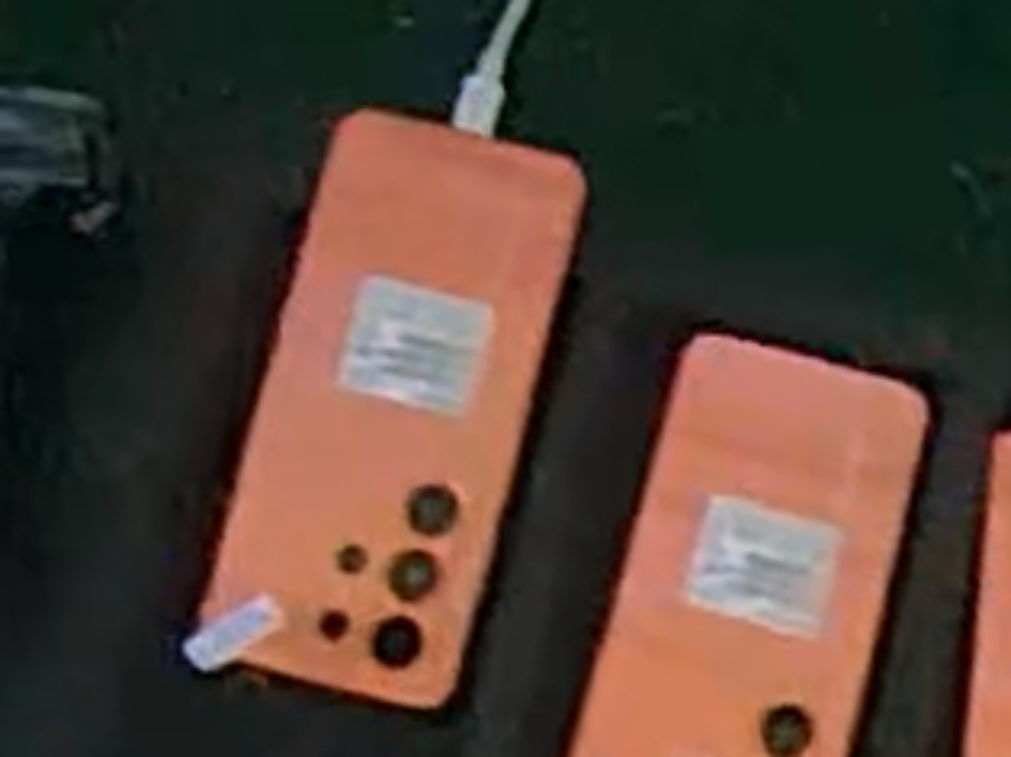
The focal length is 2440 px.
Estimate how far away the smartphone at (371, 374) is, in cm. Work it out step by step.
Edge pixels: (469, 129), (318, 688)
True span across the line of sight: about 17.6 cm
Span in the image = sqrt((469 - 318)^2 + (688 - 129)^2) = 579 px
Distance from the camera = focal length * true span / span in the image = 2440 * 17.6 / 579 = 74.2 cm
